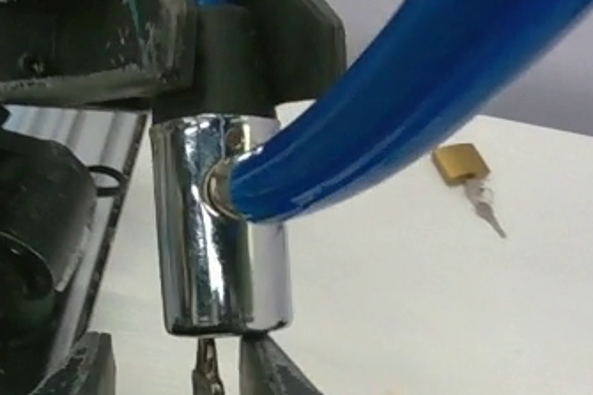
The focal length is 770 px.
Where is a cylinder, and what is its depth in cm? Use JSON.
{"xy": [223, 255], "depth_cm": 13.2}
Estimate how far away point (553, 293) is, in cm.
55.9
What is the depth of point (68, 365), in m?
0.119
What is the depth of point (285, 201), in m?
0.102
